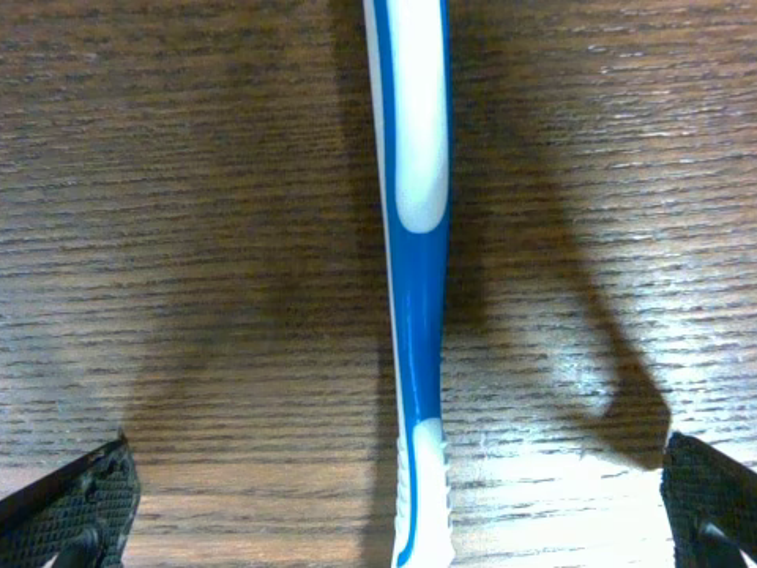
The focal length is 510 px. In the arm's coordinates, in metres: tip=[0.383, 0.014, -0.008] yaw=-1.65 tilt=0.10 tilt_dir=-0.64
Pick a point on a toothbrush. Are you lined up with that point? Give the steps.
Toothbrush: at (406, 22)
Spot straight below the gripper: (379, 457)
Gap right in the picture: about 0.002 m
Gap up in the picture: about 0.073 m
Picture right, in the arm's axes = (cos(yaw), sin(yaw)) = (cos(-1.65), sin(-1.65)) = (-0.079, -0.997)
Picture up, in the arm's axes = (-sin(yaw), cos(yaw)) = (0.997, -0.079)
Move = gap right * picture right + gap up * picture up = 0.002 * (-0.079, -0.997) + 0.073 * (0.997, -0.079) = (0.073, -0.008) m
Target = tip + move = (0.383, 0.014) + (0.073, -0.008) = (0.456, 0.006) m
Distance to move = sqrt(0.073^2 + (-0.008)^2) = 0.073 m
Lined up (within 0.02 m)? 0.073 >= 0.02, so no
